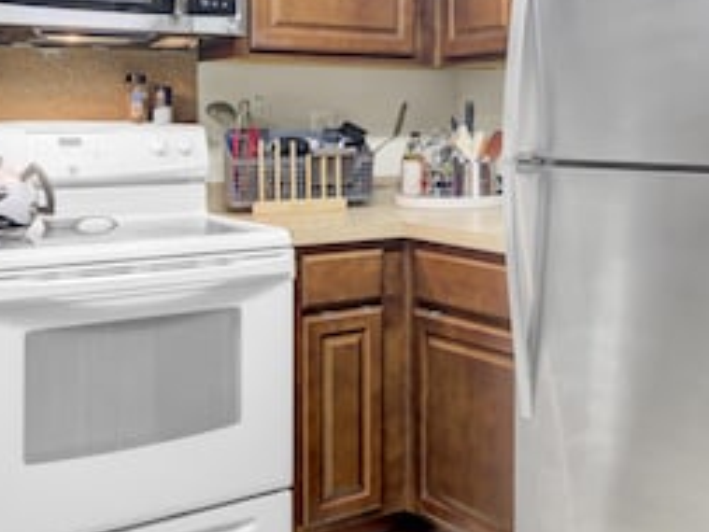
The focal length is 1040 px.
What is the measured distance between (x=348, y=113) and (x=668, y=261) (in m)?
1.95

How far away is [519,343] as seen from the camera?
215 centimetres

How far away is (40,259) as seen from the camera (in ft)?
7.87

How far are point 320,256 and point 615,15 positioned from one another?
116 centimetres

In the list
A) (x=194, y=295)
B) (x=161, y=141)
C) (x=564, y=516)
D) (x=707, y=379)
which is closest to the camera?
(x=707, y=379)

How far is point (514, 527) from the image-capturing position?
8.24 ft

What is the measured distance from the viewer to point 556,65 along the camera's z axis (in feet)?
6.72

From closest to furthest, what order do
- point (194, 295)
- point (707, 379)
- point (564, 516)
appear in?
point (707, 379)
point (564, 516)
point (194, 295)

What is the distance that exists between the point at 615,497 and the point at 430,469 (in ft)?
3.14

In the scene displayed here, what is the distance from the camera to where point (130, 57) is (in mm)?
3192

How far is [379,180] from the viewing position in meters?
3.73

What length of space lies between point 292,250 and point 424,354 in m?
0.47

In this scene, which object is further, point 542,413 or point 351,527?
point 351,527

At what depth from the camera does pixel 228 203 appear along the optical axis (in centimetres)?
317

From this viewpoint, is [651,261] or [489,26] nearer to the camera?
[651,261]

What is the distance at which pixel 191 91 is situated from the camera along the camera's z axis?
328 centimetres

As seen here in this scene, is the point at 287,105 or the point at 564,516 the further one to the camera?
the point at 287,105

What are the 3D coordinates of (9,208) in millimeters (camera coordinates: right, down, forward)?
(-795, -145, 2627)

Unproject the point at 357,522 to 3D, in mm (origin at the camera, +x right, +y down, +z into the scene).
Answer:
(20, 687, 2949)

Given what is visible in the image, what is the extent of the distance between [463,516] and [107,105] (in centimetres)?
156

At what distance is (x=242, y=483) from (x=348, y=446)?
0.32 metres

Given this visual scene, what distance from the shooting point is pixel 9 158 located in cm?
285

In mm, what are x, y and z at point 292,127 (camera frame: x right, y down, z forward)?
(-198, -461, 3483)
